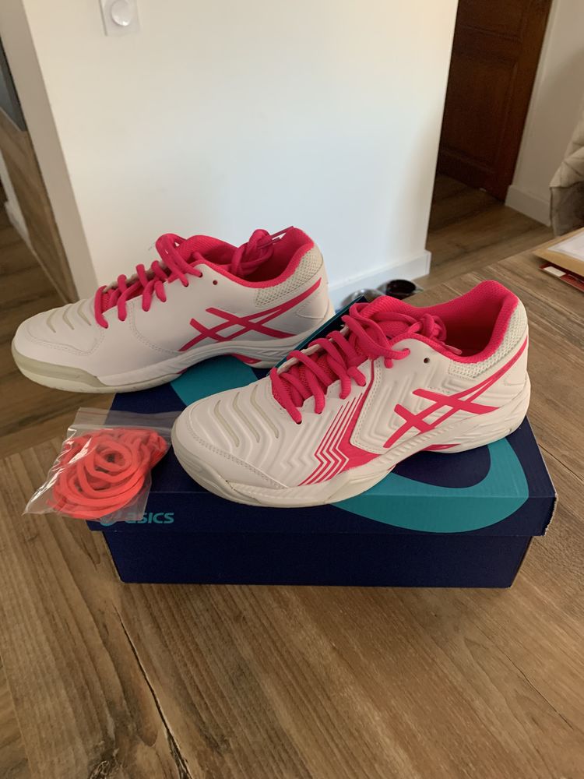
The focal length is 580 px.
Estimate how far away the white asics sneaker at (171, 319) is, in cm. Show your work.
Edge pixels: (14, 337), (328, 283)
Real span parallel to the image plane: about 26.8 cm
Span in pixels = sqrt((328 - 14)^2 + (337 - 283)^2) = 319 px
Distance from the camera = focal length * real span / span in pixels = 580 * 26.8 / 319 = 48.7 cm
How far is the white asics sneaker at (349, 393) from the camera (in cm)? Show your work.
Edge pixels: (178, 462), (527, 325)
Real span parallel to the image plane: about 25.8 cm
Span in pixels = sqrt((527 - 178)^2 + (462 - 325)^2) = 375 px
Distance from the camera = focal length * real span / span in pixels = 580 * 25.8 / 375 = 39.9 cm
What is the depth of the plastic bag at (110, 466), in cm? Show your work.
Edge pixels: (25, 512), (178, 412)
Real span parallel to the image plane: about 13.1 cm
Span in pixels = sqrt((178 - 25)^2 + (512 - 412)^2) = 183 px
Distance from the camera = focal length * real span / span in pixels = 580 * 13.1 / 183 = 41.5 cm
